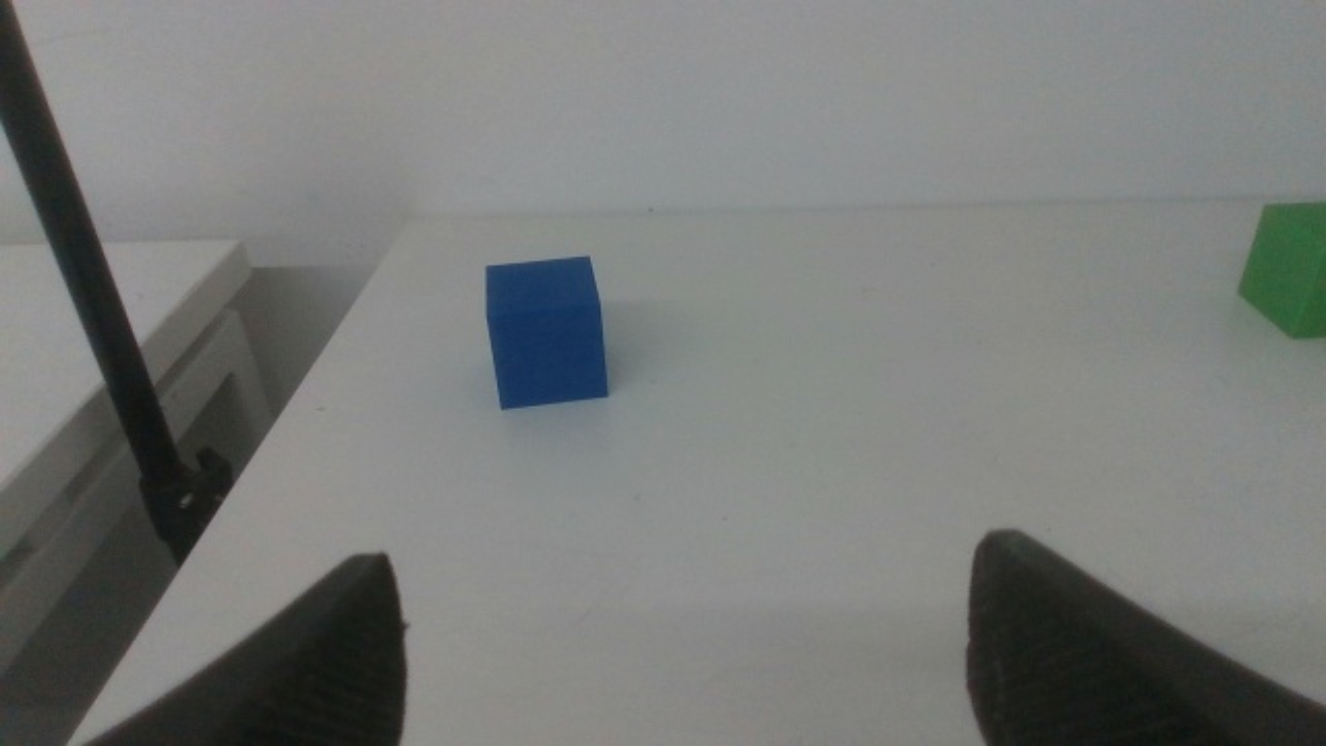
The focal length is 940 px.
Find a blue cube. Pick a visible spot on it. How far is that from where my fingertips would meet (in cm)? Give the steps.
Where the fingertips would meet: pixel (693, 618), depth ~ 11.9 cm
Blue cube: pixel (550, 328), depth ~ 42.8 cm
Ahead = object depth - fingertip depth = 42.8 - 11.9 = 30.9 cm
Right of the fingertips ~ -5.5 cm
Down from the fingertips ~ -5.2 cm
Straight-line distance = sqrt(ahead**2 + right**2 + down**2) = sqrt(30.9**2 + (-5.5)**2 + (-5.2)**2) = 31.8 cm
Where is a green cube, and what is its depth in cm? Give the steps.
Position in the image: (1289, 272)
Edges: (1282, 204), (1282, 330)
Apparent size = 330 - 204 = 126 px
True size ~ 6.6 cm
Distance from the camera = focal length * true size / apparent size = 940 * 6.6 / 126 = 49.2 cm
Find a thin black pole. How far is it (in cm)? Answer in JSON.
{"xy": [94, 293], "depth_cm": 44.1}
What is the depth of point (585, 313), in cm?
42.8
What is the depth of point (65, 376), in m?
0.485
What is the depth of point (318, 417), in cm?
45.6
